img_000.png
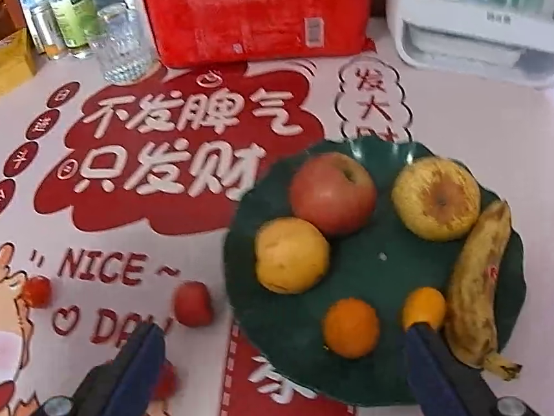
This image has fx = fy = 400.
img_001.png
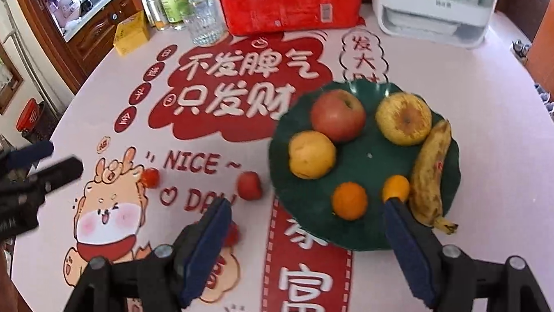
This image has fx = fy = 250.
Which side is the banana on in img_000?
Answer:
Right
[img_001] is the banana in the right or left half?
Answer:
Right
